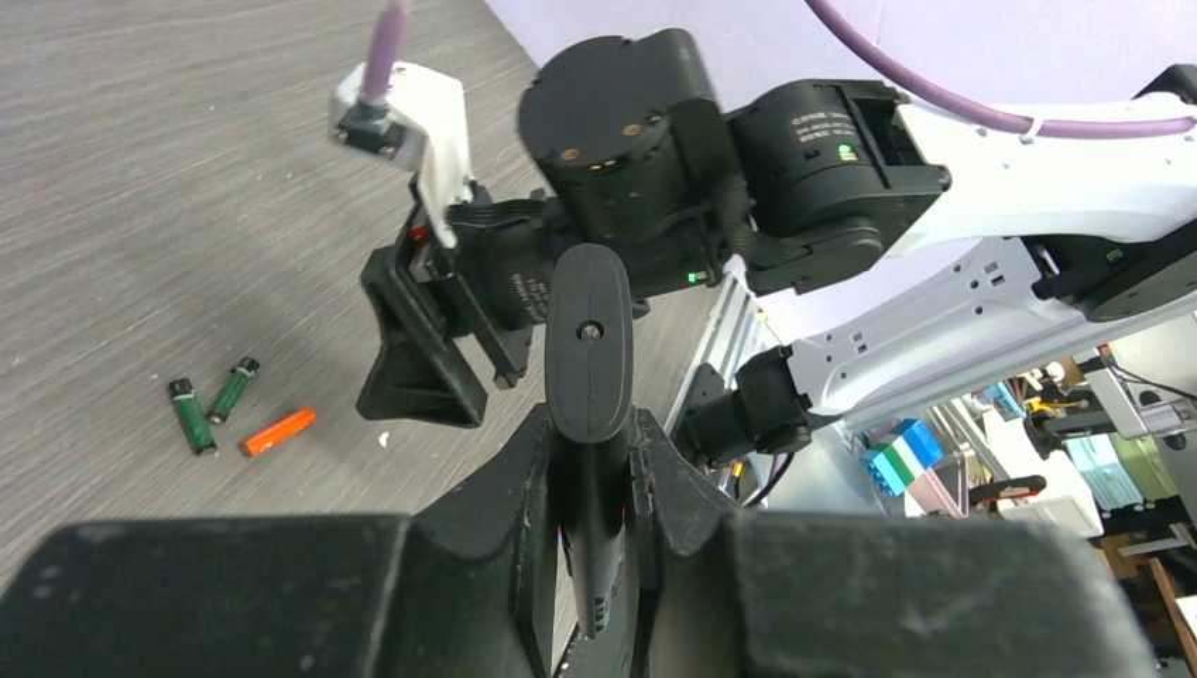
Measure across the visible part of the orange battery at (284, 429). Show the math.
Actual size: about 4.3 cm
Edges: (245, 451), (314, 413)
Apparent size = sqrt((314 - 245)^2 + (451 - 413)^2) = 79 px
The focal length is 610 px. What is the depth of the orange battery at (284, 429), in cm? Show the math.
Depth = focal length * actual size / apparent size = 610 * 4.3 / 79 = 33.2 cm
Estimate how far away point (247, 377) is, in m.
0.351
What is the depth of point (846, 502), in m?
0.796
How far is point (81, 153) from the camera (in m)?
0.350
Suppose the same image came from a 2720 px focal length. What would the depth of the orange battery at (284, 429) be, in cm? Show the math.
Depth = focal length * actual size / apparent size = 2720 * 4.3 / 79 = 148.1 cm
